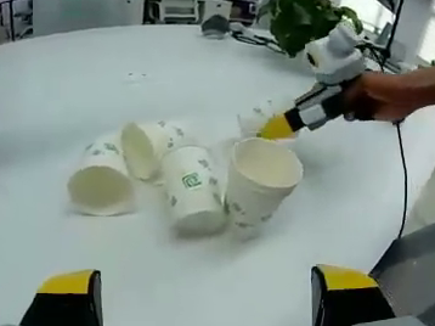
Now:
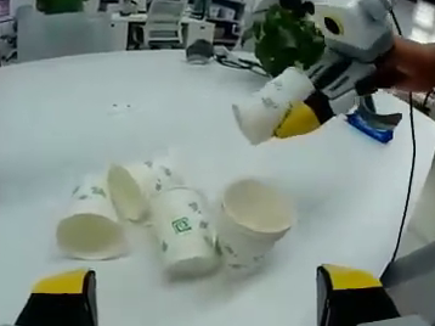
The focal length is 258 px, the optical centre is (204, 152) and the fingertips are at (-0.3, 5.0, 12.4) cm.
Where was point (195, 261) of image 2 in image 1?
[204, 216]
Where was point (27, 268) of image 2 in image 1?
[38, 222]
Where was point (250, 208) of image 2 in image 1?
[260, 163]
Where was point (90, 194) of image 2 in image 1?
[103, 149]
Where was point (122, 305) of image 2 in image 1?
[128, 259]
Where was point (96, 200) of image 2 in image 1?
[108, 155]
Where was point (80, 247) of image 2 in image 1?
[90, 203]
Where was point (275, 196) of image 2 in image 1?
[284, 153]
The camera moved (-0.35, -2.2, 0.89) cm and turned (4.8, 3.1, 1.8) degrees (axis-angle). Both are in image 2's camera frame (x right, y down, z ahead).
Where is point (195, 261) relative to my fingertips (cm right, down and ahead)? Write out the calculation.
Match in image 1: (204, 216)
Lens distortion: too large to triangulate
Depth: about 24.2 cm
Right of the camera: about -0.9 cm
Down from the camera: about 10.9 cm
Offset = (right, down, depth) - fingertips = (-0.9, 10.9, 24.2) - (-0.3, 5.0, 12.4) = (-0.6, 5.9, 11.8) cm
Would the fingertips close on that exact spot? no
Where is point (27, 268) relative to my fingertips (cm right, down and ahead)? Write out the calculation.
Match in image 1: (38, 222)
Lens distortion: too large to triangulate
Depth: about 22.1 cm
Right of the camera: about -20.3 cm
Down from the camera: about 13.2 cm
Offset = (right, down, depth) - fingertips = (-20.3, 13.2, 22.1) - (-0.3, 5.0, 12.4) = (-20.0, 8.2, 9.7) cm
Would the fingertips close on that exact spot? no
